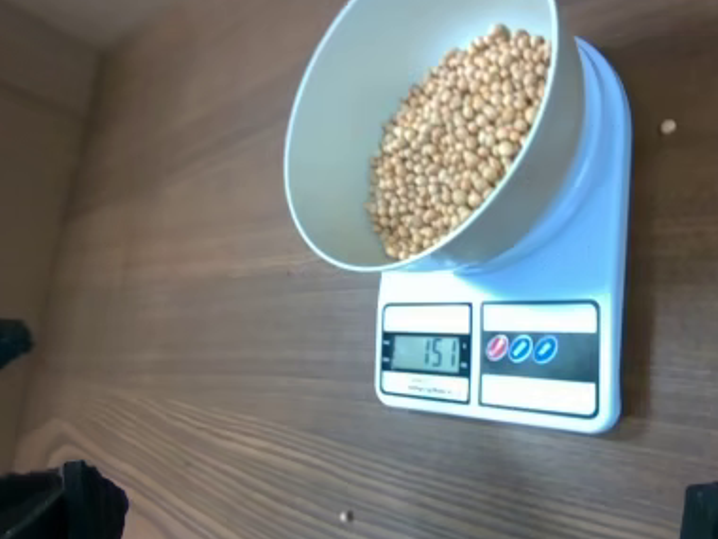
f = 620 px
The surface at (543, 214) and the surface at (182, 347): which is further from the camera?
The surface at (182, 347)
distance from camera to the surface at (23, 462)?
33.0 in
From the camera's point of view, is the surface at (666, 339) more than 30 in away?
No
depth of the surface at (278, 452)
18.2 in
